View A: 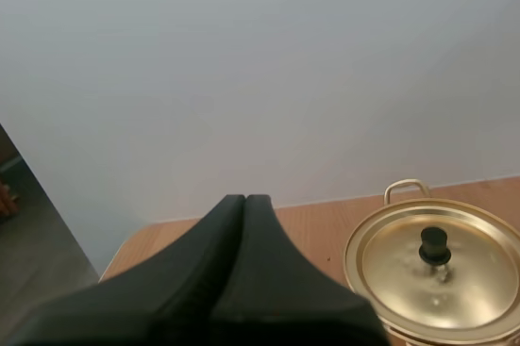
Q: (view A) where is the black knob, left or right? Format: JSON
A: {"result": "right"}
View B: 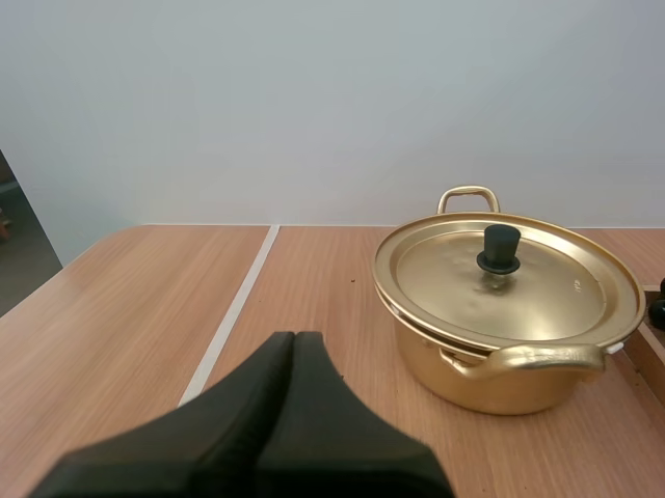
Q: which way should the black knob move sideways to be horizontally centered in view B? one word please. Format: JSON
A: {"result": "left"}
